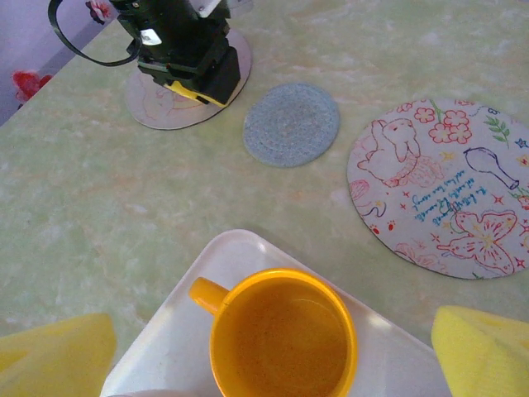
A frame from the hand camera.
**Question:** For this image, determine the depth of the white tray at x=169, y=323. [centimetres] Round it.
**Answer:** 29 centimetres.

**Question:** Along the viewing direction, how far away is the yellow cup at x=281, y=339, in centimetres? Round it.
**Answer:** 26 centimetres.

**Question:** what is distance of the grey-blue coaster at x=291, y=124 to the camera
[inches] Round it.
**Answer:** 14 inches.

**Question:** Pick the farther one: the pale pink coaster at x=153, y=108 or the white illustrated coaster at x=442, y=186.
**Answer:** The pale pink coaster.

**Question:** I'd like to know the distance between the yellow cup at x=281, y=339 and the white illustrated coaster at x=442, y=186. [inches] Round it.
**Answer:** 8 inches.

